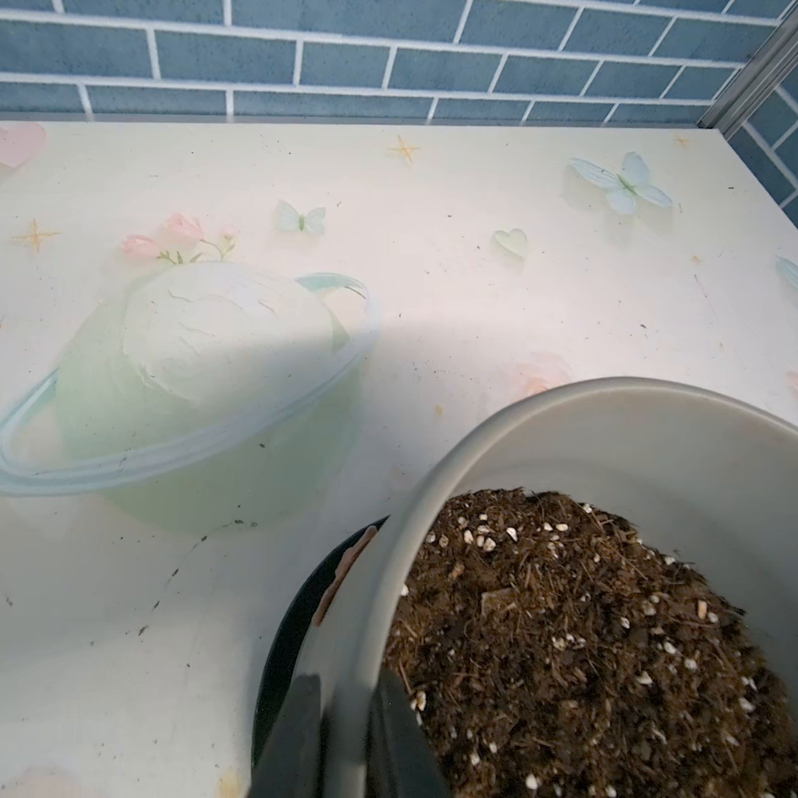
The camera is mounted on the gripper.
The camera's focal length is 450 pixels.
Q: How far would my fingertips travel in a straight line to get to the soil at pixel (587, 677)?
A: 11 centimetres.
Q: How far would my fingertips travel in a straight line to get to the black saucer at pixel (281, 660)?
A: 16 centimetres.
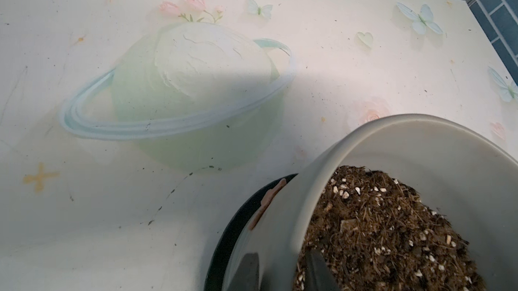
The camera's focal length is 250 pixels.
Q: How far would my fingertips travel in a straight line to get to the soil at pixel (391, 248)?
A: 10 centimetres.
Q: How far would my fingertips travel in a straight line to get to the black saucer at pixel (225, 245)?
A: 16 centimetres.
